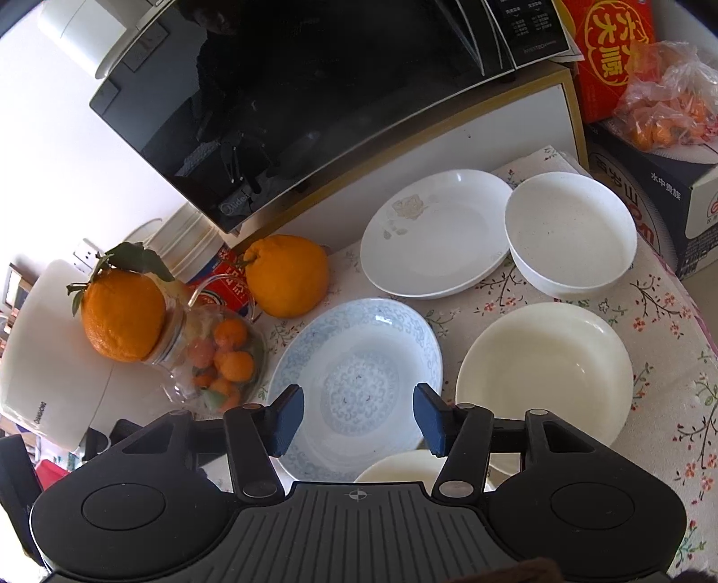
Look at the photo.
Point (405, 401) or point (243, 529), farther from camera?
Point (405, 401) is the farther one.
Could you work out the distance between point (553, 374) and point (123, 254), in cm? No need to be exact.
Just about 39 cm.
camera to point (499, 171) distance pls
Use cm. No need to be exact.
Approximately 35 cm.
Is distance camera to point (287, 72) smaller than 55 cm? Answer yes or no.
Yes
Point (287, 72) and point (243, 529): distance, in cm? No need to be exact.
Just about 33 cm.
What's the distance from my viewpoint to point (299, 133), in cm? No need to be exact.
The camera is 29 cm from point (299, 133).
